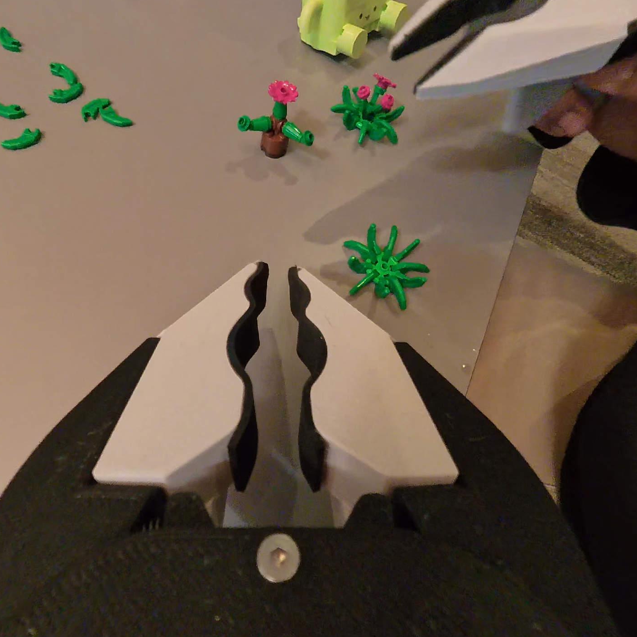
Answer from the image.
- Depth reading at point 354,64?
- 254 millimeters
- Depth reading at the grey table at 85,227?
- 165 millimeters
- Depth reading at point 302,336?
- 110 millimeters
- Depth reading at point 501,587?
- 51 millimeters
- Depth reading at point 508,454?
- 73 millimeters
